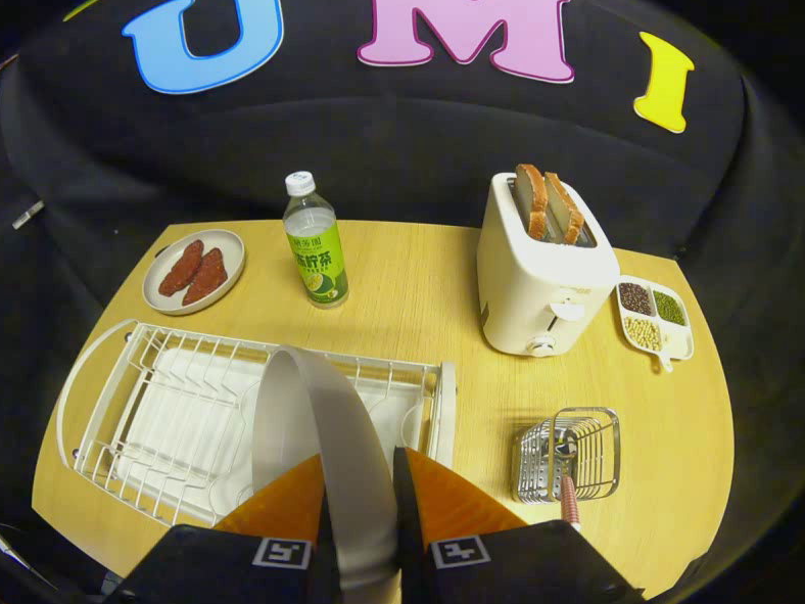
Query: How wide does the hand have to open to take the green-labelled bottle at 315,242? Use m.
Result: 0.057 m
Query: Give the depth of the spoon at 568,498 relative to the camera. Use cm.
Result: I'd say 18.7 cm.
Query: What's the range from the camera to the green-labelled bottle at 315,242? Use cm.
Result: 35.5 cm or so.
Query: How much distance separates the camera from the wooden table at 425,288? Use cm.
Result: I'd say 47.7 cm.
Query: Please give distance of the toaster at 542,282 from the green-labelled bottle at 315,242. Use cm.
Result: Estimated: 24.0 cm.
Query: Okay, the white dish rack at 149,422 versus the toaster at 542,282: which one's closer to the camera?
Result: The toaster is closer.
